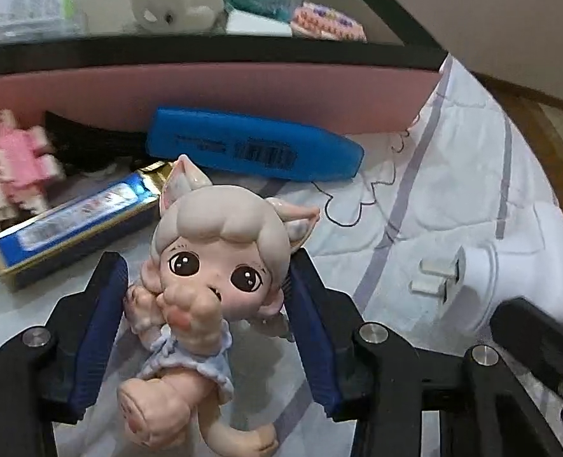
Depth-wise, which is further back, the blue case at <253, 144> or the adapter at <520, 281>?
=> The blue case.
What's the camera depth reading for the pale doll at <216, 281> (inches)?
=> 3.8 inches.
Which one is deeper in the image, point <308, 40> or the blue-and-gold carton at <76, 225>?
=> Point <308, 40>.
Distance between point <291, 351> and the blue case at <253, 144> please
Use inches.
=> 3.2 inches.
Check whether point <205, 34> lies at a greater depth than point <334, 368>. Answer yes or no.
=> Yes.
